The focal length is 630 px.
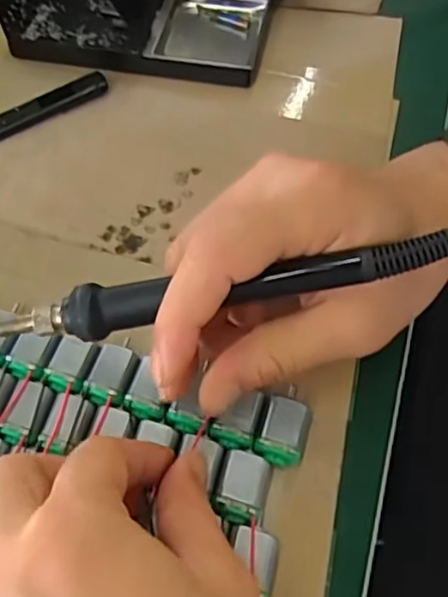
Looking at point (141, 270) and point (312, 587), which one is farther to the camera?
point (141, 270)

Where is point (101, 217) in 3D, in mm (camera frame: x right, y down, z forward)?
(-67, -45, 334)

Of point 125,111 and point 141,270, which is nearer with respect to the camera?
point 141,270

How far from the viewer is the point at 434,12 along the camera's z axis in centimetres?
41.9

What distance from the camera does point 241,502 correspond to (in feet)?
0.844

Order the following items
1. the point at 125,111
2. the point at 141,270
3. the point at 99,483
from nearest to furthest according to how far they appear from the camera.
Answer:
the point at 99,483 → the point at 141,270 → the point at 125,111

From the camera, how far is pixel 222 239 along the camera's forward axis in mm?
216

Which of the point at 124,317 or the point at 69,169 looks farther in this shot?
the point at 69,169

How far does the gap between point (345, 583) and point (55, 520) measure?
0.458 feet

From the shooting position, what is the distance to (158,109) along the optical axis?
37.1 cm

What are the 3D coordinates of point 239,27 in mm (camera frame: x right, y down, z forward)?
(10, -176, 394)

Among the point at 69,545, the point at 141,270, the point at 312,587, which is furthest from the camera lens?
the point at 141,270

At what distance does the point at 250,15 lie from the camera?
1.304 feet

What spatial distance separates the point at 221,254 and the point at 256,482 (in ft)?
0.329

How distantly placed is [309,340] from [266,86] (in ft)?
0.651

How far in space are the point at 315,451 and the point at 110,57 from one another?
258mm

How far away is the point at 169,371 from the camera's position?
22.1cm

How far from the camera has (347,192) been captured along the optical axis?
231 millimetres

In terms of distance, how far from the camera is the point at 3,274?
317 millimetres

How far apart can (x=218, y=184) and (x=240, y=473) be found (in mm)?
152

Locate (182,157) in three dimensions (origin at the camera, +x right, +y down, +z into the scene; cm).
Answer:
(-2.4, -8.1, 35.0)

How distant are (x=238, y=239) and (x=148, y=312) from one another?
0.047 m

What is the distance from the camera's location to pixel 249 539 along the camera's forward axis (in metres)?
0.252
